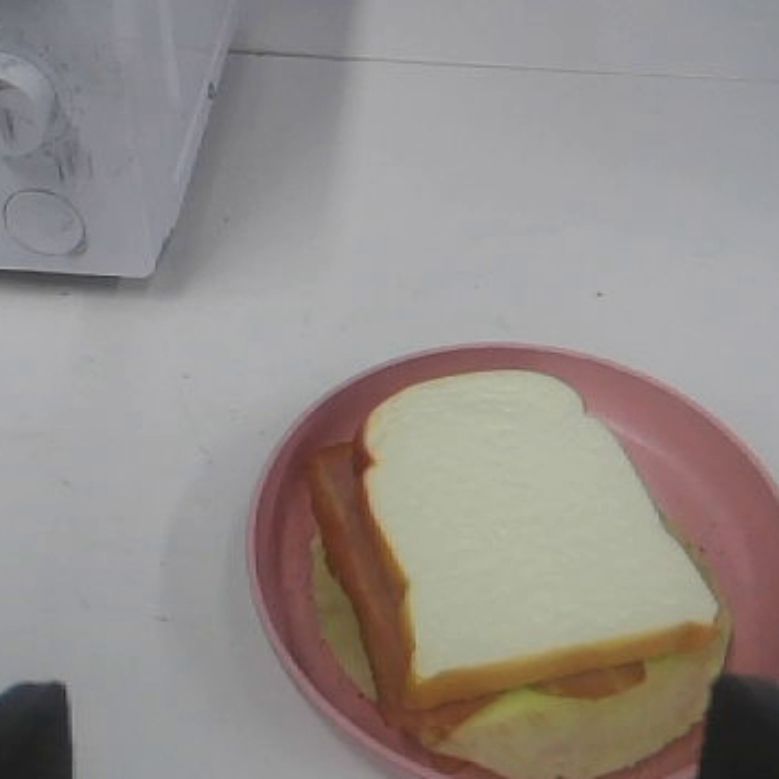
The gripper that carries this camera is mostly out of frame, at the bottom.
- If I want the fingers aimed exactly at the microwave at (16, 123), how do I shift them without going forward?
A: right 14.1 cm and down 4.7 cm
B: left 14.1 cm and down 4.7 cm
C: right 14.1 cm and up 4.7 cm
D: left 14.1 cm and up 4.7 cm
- D
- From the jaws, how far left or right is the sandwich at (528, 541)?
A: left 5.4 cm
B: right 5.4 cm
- B
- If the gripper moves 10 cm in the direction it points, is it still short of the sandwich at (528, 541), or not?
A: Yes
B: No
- A
